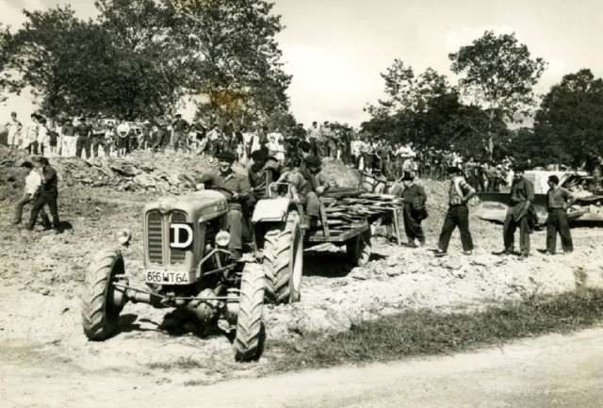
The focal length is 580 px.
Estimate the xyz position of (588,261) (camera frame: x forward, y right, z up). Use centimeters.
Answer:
(1191, 587, -118)

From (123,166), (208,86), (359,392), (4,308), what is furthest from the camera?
(208,86)

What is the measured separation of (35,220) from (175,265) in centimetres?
837

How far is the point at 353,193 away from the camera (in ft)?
42.5

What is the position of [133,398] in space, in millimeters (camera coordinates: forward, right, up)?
(5484, -1583, -1827)

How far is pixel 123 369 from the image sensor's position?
6.32 metres

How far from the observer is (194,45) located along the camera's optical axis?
35.8m

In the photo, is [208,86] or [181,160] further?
[208,86]

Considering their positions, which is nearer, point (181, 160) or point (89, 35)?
point (181, 160)

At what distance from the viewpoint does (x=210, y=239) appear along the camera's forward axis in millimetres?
7559

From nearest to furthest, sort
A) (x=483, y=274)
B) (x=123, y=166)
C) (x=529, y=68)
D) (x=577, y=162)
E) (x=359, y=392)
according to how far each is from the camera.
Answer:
(x=359, y=392) → (x=483, y=274) → (x=123, y=166) → (x=529, y=68) → (x=577, y=162)

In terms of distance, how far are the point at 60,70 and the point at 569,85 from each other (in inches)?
2222

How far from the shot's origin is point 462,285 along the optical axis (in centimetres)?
1016

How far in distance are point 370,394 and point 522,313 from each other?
3751mm

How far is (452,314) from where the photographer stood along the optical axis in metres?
8.42

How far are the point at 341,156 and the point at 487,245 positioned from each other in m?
12.8

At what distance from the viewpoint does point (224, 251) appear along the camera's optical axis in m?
7.23

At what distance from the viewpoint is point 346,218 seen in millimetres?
11109

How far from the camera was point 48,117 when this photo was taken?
119ft

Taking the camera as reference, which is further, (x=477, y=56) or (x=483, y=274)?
(x=477, y=56)

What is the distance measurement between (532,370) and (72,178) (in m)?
17.0

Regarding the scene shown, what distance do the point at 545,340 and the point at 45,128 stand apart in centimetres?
1845

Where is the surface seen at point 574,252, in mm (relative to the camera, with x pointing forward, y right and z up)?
(13422, 6285, -1107)
